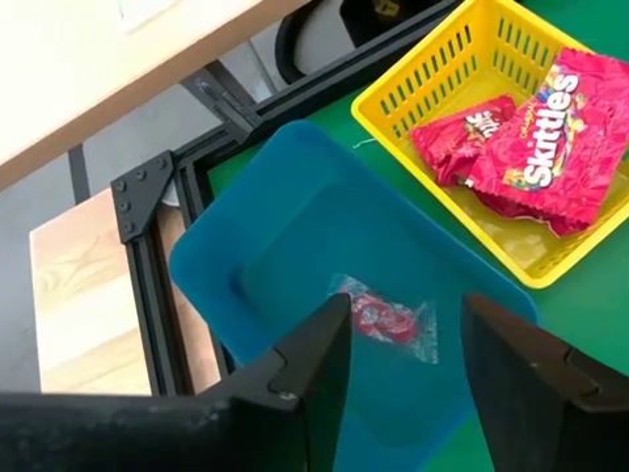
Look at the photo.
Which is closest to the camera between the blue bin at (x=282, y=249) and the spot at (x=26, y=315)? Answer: The blue bin at (x=282, y=249).
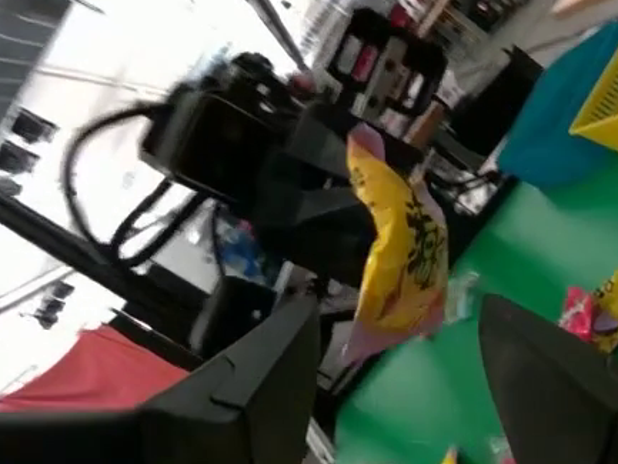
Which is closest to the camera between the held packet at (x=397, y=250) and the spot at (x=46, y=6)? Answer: The held packet at (x=397, y=250).
